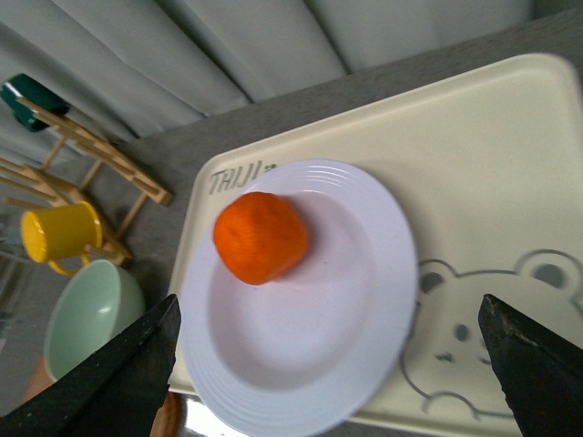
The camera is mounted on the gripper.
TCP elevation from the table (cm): 17.9
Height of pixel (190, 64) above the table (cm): 8.7
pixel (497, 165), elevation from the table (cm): 0.0
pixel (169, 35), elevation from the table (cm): 12.6
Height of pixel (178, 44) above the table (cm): 11.2
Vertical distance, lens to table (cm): 26.6
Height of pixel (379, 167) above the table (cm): 0.0
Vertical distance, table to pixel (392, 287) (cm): 3.4
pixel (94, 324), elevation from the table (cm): 3.2
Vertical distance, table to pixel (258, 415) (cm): 3.6
